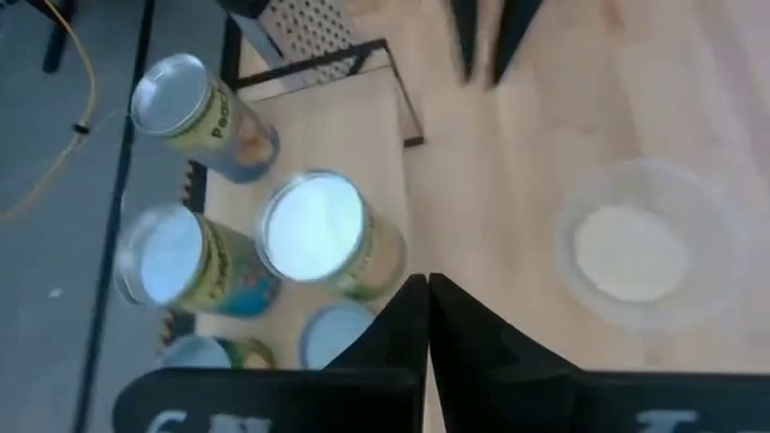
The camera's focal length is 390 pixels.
### Is the cans at pixel (320, 235) on the gripper's right or left side?
left

### If the gripper moves 18 cm in the direction it points, is it still short of the cans at pixel (320, 235), or not? Answer yes or no.
No

